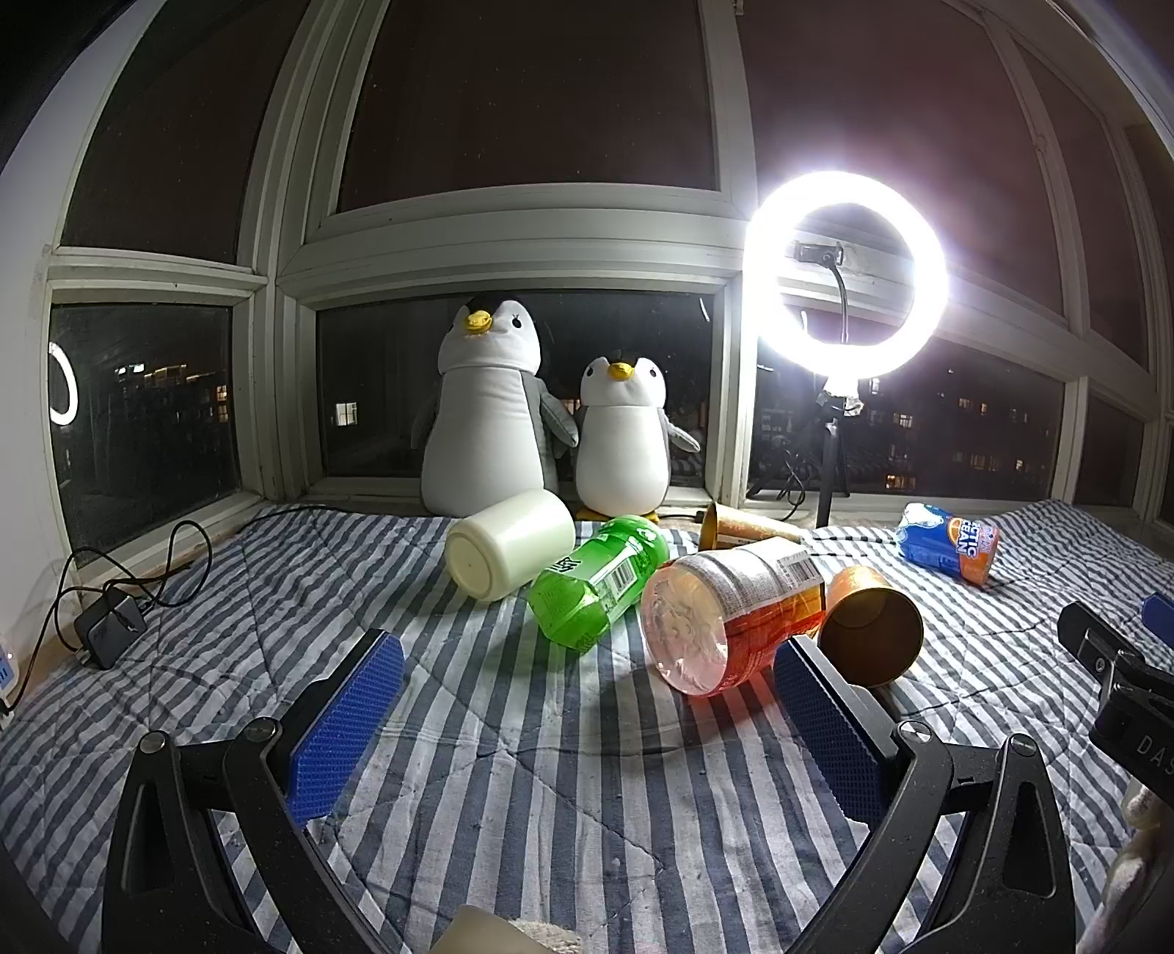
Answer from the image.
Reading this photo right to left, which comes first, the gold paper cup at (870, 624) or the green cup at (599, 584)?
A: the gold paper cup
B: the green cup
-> A
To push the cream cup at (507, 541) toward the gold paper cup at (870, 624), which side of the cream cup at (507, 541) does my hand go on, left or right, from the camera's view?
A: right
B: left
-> B
